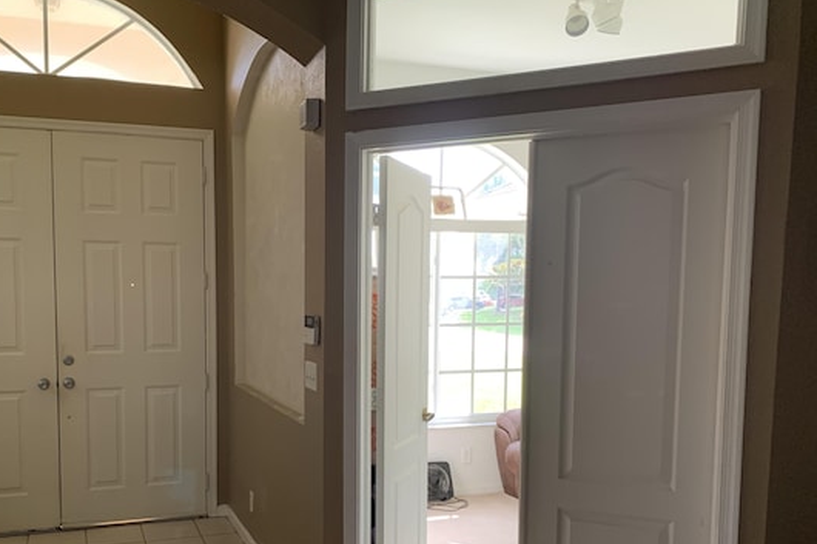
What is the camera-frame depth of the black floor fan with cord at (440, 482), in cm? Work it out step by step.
Edge pixels: (439, 461), (441, 502)
Physical size across the view: about 28.2 cm
Size in pixels = sqrt((441 - 439)^2 + (502 - 461)^2) = 41 px
Focal length: about 730 px
Depth = focal length * physical size / size in pixels = 730 * 28.2 / 41 = 502.1 cm
